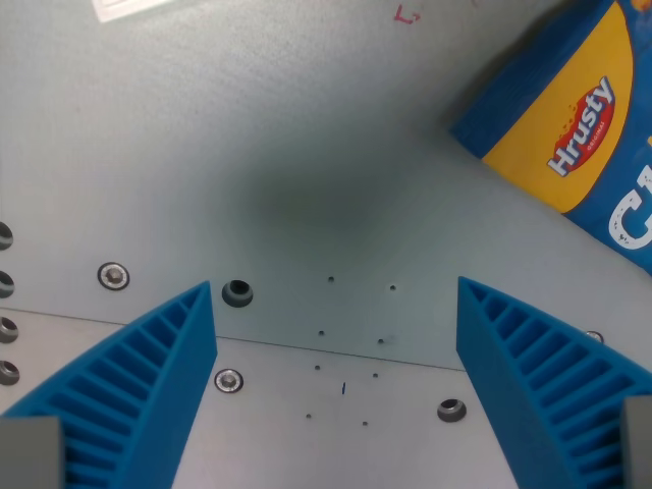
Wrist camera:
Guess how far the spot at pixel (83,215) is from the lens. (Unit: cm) It's about 33.8 centimeters away.
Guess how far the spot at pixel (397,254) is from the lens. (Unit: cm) It's about 34.9 centimeters away.
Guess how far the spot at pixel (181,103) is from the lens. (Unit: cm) It's about 31.4 centimeters away.
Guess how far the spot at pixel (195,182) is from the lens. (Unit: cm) It's about 33.1 centimeters away.
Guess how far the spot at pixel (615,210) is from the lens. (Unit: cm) It's about 30.6 centimeters away.
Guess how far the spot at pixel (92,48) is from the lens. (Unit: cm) It's about 30.3 centimeters away.
